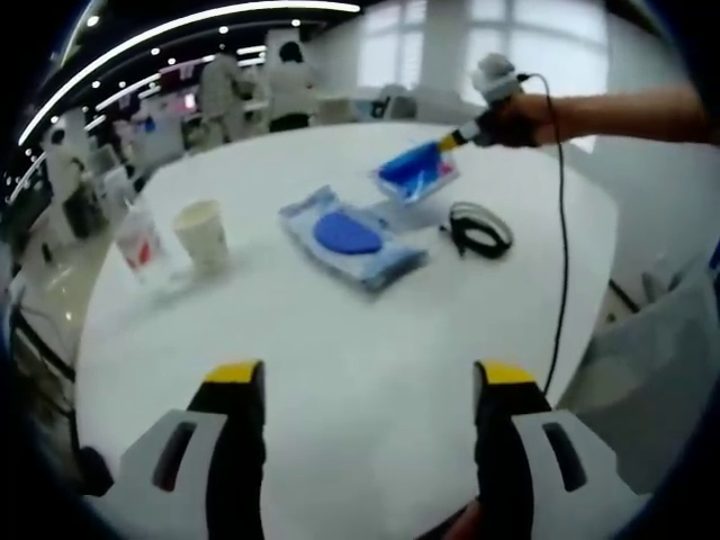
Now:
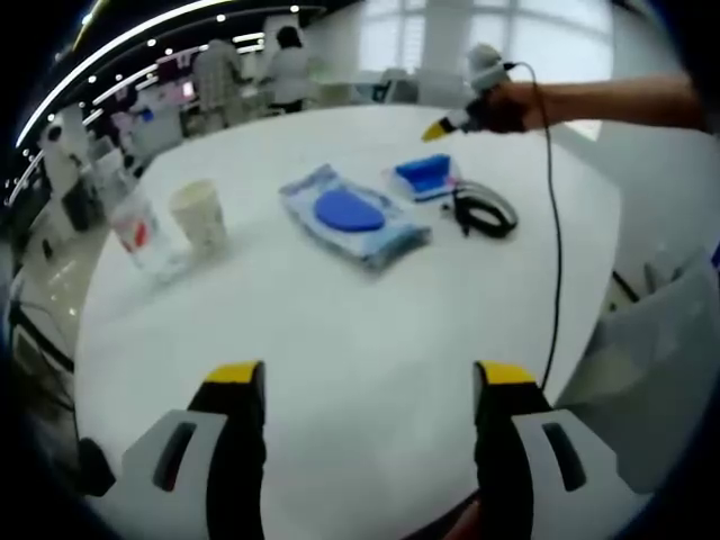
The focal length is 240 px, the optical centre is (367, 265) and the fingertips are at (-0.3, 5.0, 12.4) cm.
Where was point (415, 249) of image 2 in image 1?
[412, 271]
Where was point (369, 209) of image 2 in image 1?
[367, 232]
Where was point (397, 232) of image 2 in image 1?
[395, 255]
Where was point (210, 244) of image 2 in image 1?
[212, 263]
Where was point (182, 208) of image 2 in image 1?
[186, 228]
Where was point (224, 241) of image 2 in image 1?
[226, 260]
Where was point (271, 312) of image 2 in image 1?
[272, 331]
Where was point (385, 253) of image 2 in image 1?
[382, 276]
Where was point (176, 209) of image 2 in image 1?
[179, 229]
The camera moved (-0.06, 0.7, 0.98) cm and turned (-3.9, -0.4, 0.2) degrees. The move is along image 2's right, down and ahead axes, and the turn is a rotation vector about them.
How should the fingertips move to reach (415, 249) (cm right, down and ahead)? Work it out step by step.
Same point in image 1: (412, 271)
Lens distortion: small
Without the rotation = (412, 271) rotated by (3.9, 0.4, -0.2) degrees = (414, 254)
Parallax in y = 254 - 249 = 5 px, too small to triangulate
Depth by eye ≈ 28.7 cm
Right of the camera = (x - centre x) × depth / focal length = (415 - 367) × 28.7 / 240 = 5.7 cm
Down from the camera = (y - centre y) × depth / focal length = (249 - 265) × 28.7 / 240 = -1.9 cm
Offset = (right, down, depth) - fingertips = (5.7, -1.9, 28.7) - (-0.3, 5.0, 12.4) = (6.0, -6.9, 16.3) cm
Is that point where the fingertips would close? no
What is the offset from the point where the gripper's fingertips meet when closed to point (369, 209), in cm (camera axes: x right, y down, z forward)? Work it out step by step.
Same point in image 1: (367, 232)
Lens distortion: small
Without the rotation = (367, 232) rotated by (3.9, 0.4, -0.2) degrees = (369, 215)
Parallax in y = 215 - 209 = 6 px, too small to triangulate
Depth by eye ≈ 32.2 cm
Right of the camera ≈ 0.2 cm
Down from the camera ≈ -7.7 cm
Offset = (right, down, depth) - fingertips = (0.2, -7.7, 32.2) - (-0.3, 5.0, 12.4) = (0.5, -12.7, 19.8) cm
Is that point where the fingertips would close? no
